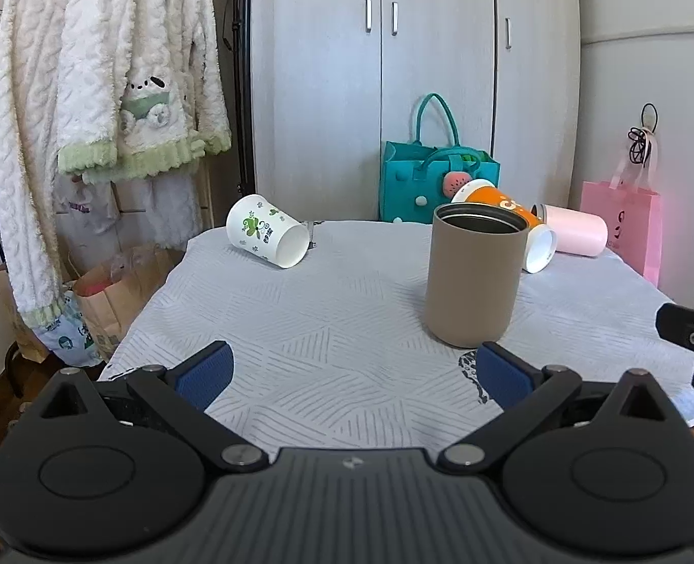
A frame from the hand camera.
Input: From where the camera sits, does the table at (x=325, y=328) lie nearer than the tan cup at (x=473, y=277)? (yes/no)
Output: No
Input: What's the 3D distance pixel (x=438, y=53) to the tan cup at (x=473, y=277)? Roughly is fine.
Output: 35 inches
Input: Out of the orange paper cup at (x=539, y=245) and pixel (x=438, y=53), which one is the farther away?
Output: Pixel (x=438, y=53)
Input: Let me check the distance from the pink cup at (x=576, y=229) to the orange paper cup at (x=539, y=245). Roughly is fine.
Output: 4 inches
